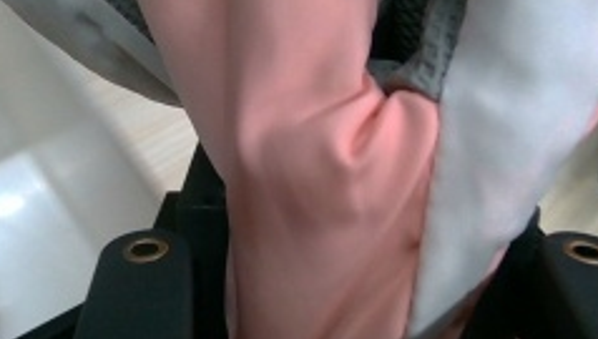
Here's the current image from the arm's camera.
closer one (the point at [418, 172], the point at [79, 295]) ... The point at [418, 172]
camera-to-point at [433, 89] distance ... 64 mm
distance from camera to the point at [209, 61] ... 68 mm
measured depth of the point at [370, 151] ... 63 mm
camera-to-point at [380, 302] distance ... 71 mm
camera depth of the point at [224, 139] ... 70 mm
